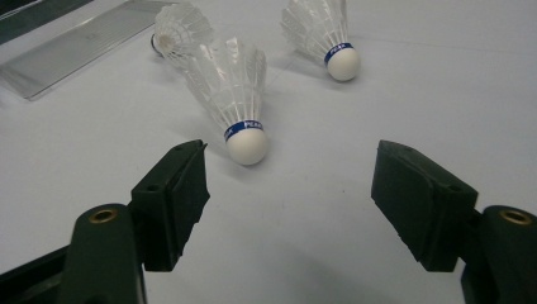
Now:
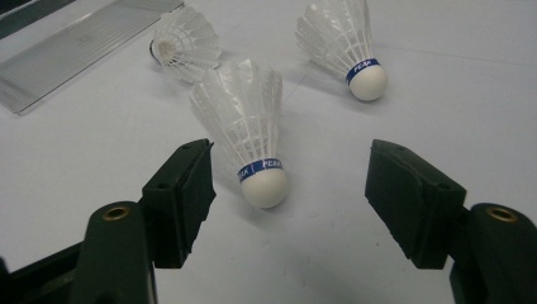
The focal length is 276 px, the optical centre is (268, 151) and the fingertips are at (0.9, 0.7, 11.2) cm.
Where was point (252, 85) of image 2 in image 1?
[237, 59]
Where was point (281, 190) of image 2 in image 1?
[262, 149]
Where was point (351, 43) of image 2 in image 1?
[328, 30]
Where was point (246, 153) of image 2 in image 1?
[231, 117]
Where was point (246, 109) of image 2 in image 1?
[231, 79]
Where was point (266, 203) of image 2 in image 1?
[248, 159]
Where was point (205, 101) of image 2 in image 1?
[197, 74]
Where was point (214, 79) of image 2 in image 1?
[205, 53]
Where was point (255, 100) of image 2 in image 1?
[239, 72]
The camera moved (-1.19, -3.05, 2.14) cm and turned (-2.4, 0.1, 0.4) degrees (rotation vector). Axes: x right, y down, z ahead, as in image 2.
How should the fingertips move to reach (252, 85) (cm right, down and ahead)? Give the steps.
Same point in image 1: (237, 59)
Lens distortion: small
With the camera's turn undone = (237, 59) rotated by (2.4, -0.1, -0.4) degrees = (235, 46)
Parallax in y = 46 - 85 = -39 px
Pixels from centre = 46 - 151 = -105 px
Depth = (focal length * move down - pixels from centre * move ahead) / parallax = (276 * (-3.05) - (-105) * 2.14) / (-39) = (-841.8 - (-224.7)) / (-39) = -617.1 / (-39) = 15.8 cm
Right of the camera = (x - centre x) * depth / focal length = (252 - 268) * 15.8 / 276 = -0.9 cm
Down from the camera = (y - centre y) * depth / focal length = (85 - 151) * 15.8 / 276 = -3.8 cm
Offset = (right, down, depth) - fingertips = (-0.9, -3.8, 15.8) - (0.9, 0.7, 11.2) = (-1.8, -4.5, 4.6) cm
Would the fingertips close on that exact spot? no
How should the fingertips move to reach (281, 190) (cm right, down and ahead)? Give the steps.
Same point in image 1: (262, 149)
Lens distortion: small
With the camera's turn undone = (262, 149) rotated by (2.4, -0.1, -0.4) degrees = (261, 137)
Parallax in y = 137 - 190 = -53 px
Pixels from centre = 137 - 151 = -14 px
Depth = (focal length * move down - pixels from centre * move ahead) / parallax = (276 * (-3.05) - (-14) * 2.14) / (-53) = (-841.8 - (-29.96)) / (-53) = -811.84 / (-53) = 15.3 cm
Right of the camera = (x - centre x) * depth / focal length = (281 - 268) * 15.3 / 276 = 0.7 cm
Down from the camera = (y - centre y) * depth / focal length = (190 - 151) * 15.3 / 276 = 2.2 cm
Offset = (right, down, depth) - fingertips = (0.7, 2.2, 15.3) - (0.9, 0.7, 11.2) = (-0.2, 1.5, 4.1) cm
Would the fingertips close on that exact spot? no
